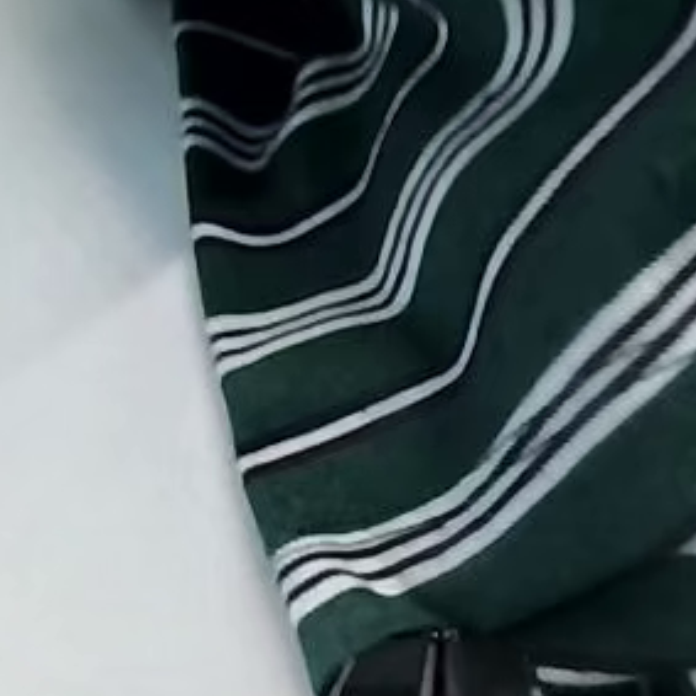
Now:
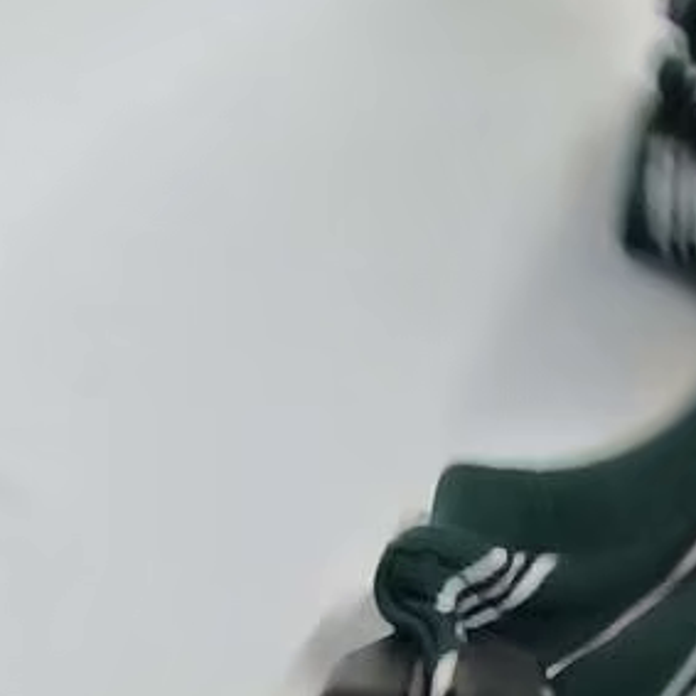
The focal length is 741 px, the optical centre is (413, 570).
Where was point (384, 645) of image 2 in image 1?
on the gripper
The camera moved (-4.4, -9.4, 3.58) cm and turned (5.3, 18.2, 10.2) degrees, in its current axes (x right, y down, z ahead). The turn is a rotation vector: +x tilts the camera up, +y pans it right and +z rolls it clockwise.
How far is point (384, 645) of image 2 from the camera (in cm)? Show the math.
In image 1: it moves with the camera, so can't triangulate
Depth ≈ 8.0 cm
